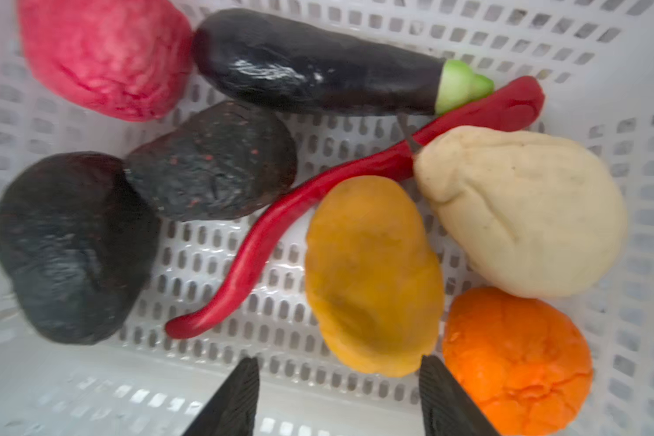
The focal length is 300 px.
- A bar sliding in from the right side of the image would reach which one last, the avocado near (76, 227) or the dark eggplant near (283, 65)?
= the avocado
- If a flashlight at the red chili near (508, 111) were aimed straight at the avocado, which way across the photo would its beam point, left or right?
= left
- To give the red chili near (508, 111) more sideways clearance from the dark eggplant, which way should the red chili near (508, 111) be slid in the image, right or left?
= right
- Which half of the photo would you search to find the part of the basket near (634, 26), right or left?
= right
